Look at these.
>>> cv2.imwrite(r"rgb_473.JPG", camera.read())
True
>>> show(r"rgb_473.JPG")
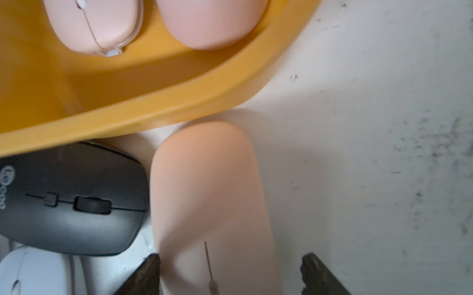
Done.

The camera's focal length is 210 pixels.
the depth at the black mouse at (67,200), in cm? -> roughly 9.9 cm
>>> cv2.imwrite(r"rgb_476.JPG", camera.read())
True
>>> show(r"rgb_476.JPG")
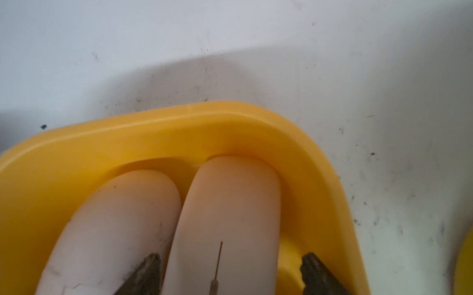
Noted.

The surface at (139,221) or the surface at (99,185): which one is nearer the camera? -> the surface at (139,221)
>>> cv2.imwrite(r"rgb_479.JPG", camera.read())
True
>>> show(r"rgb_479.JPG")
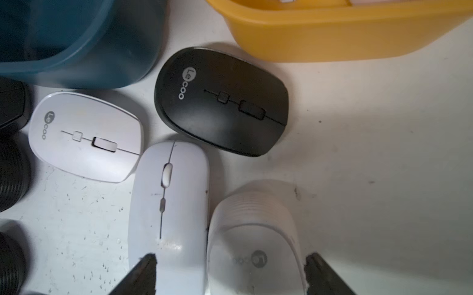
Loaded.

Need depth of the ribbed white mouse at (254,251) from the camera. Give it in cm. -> roughly 11.7 cm
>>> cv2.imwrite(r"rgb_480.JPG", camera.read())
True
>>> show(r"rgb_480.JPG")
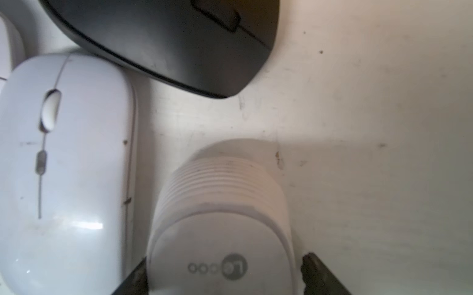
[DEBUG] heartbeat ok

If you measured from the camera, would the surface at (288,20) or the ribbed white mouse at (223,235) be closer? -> the ribbed white mouse at (223,235)
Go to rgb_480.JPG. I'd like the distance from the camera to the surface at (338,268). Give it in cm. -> roughly 10.2 cm
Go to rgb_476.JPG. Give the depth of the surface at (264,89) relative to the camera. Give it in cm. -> roughly 16.1 cm
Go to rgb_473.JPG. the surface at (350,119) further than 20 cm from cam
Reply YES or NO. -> NO
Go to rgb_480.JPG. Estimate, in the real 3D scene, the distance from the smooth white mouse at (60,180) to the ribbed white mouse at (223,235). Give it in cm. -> roughly 6.4 cm
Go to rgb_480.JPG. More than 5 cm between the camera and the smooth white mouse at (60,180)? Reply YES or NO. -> YES
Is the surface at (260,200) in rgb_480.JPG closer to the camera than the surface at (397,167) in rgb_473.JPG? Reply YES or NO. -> YES
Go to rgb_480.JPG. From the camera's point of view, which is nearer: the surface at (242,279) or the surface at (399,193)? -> the surface at (242,279)
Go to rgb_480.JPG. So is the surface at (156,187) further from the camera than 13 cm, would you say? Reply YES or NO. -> NO
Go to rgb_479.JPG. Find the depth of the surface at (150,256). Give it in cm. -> roughly 8.9 cm
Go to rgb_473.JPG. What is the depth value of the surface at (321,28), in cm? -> roughly 10.8 cm
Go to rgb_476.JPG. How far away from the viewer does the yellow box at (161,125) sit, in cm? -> roughly 9.1 cm
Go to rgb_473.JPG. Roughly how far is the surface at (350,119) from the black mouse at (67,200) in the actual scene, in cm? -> roughly 14.5 cm
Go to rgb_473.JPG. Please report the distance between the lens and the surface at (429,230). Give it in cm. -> roughly 9.8 cm
